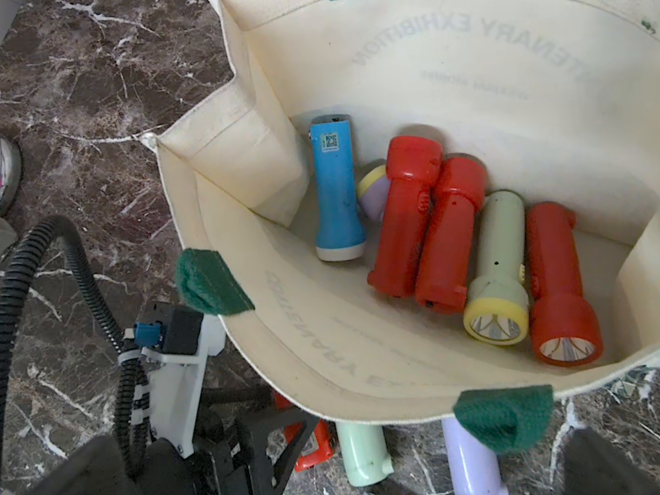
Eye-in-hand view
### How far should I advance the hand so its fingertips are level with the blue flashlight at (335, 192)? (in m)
0.298 metres.

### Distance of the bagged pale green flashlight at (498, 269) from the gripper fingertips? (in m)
0.272 metres.

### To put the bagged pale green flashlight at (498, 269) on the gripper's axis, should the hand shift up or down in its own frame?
Down.

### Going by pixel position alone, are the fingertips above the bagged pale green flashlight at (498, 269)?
No.

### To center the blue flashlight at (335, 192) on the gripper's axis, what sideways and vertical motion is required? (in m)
Left: 0.008 metres / down: 0.084 metres.

